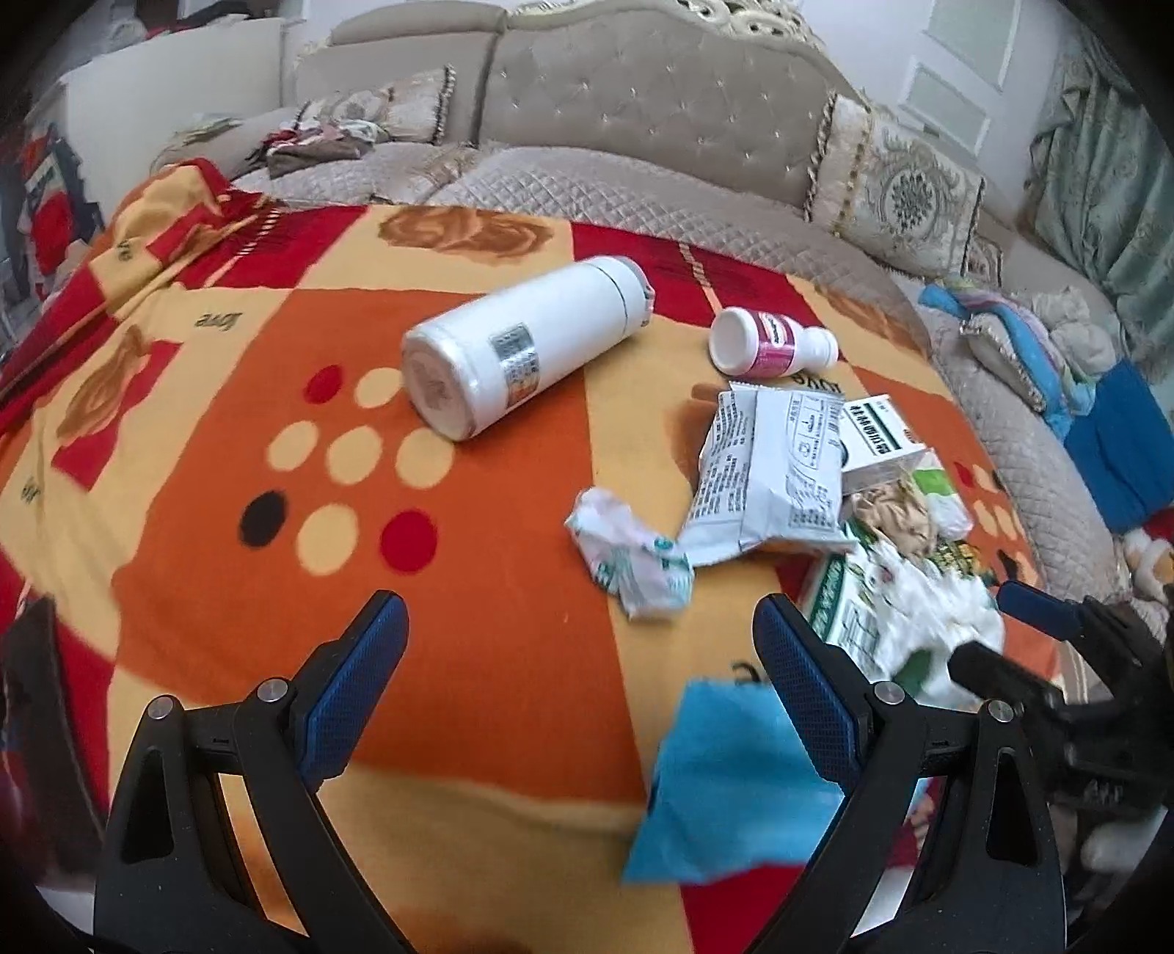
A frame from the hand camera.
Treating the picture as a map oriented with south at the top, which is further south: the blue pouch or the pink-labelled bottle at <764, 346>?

The pink-labelled bottle.

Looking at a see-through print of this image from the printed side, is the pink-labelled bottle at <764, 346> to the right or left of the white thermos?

Right.

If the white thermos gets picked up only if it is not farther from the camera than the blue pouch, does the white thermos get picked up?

No.

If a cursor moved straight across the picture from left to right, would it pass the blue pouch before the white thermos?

No.

